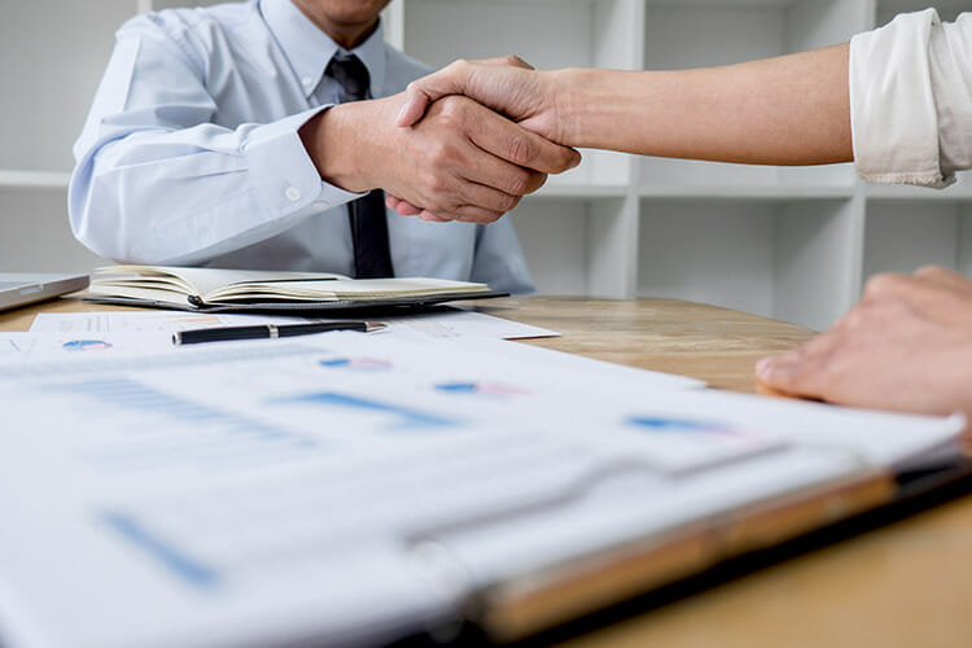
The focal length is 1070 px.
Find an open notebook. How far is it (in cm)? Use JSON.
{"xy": [268, 289], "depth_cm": 77.0}
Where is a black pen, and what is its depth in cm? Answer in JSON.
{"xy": [271, 332], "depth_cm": 65.7}
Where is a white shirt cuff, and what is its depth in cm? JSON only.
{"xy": [896, 103], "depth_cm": 68.1}
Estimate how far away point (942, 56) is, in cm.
67.6
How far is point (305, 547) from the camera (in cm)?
36.5
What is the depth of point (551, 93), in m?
0.880
